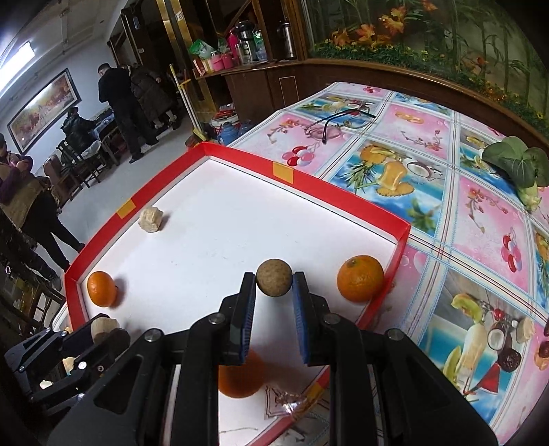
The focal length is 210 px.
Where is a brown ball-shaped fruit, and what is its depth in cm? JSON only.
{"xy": [273, 276], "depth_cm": 11.5}
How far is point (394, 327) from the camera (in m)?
0.12
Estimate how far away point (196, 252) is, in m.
0.18
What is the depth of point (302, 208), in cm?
18.6
